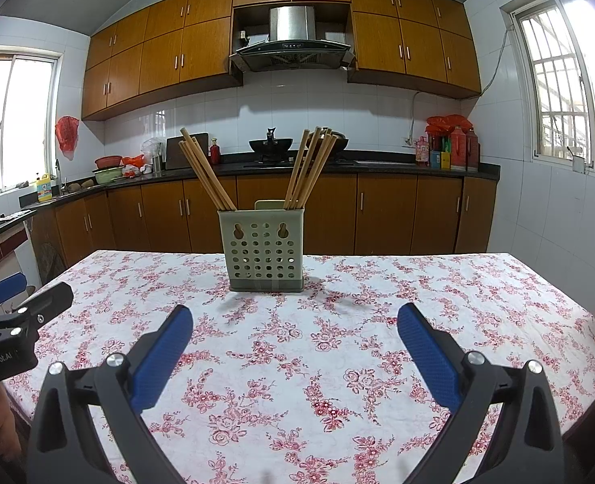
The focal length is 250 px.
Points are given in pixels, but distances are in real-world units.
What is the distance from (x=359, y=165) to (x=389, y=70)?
2.548 ft

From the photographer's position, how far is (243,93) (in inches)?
70.67

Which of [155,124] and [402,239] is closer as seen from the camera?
[402,239]

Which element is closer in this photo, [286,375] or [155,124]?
[286,375]

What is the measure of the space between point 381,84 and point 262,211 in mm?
1988

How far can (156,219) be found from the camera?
1.591 m

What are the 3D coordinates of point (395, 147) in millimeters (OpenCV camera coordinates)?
(840, -807, 1899)

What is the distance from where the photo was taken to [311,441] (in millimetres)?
167

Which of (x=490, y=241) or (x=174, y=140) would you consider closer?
(x=490, y=241)

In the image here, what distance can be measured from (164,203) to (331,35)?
6.362ft

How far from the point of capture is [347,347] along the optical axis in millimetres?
285

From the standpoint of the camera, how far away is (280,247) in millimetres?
386

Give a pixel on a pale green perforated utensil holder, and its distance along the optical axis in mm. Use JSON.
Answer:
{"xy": [263, 251], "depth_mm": 388}

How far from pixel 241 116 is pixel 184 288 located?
1.859 meters

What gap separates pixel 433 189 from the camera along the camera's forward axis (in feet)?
4.812

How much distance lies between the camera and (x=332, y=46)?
4.187 ft

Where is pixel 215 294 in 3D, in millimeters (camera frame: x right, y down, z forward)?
(-140, 90, 404)

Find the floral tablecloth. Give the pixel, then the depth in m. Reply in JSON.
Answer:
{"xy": [337, 318], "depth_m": 0.342}

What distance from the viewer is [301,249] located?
0.389m
